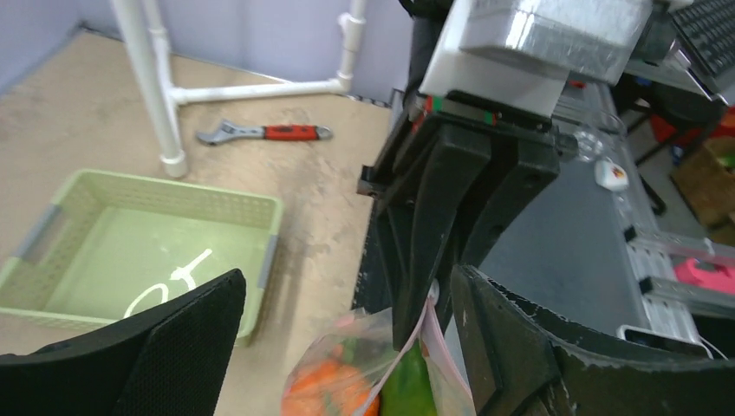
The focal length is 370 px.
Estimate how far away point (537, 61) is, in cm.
11.0
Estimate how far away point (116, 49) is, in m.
0.801
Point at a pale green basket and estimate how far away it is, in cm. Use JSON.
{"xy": [126, 229], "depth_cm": 56.7}
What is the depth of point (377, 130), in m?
0.800
